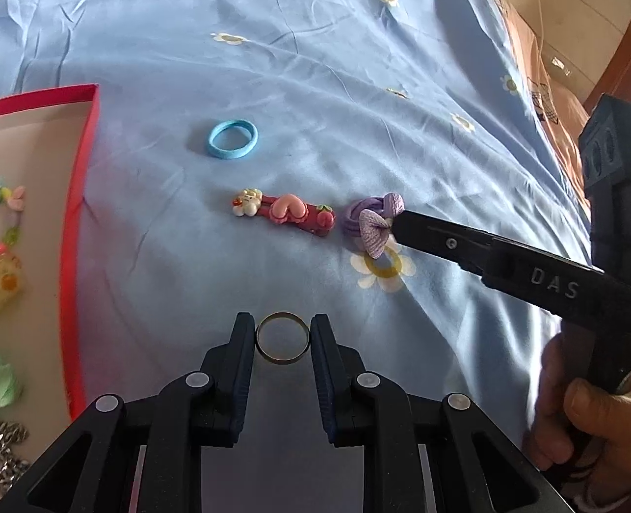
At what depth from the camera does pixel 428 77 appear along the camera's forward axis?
0.448 m

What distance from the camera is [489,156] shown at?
304mm

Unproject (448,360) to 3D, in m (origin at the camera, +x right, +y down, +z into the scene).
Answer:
(0.074, 0.056, 0.147)

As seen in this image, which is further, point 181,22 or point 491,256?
point 181,22

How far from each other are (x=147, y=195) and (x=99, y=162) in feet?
0.164

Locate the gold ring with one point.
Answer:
(282, 338)

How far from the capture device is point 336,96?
253 mm

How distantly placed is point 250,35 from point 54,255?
33.9cm

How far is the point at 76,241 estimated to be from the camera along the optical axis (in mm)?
117

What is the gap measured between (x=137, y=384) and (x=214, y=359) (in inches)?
1.80

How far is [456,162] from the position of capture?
0.273 metres

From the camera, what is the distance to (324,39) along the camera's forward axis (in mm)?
348

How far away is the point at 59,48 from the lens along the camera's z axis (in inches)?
7.33

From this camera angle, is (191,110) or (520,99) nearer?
(191,110)

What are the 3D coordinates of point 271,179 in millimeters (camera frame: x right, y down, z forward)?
(-28, -49, 188)

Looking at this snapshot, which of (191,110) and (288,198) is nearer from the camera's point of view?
(288,198)

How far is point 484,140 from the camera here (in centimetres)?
36.7

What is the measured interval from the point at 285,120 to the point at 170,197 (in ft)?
0.379

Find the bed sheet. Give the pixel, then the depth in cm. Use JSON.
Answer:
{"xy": [296, 71], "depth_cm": 26.8}
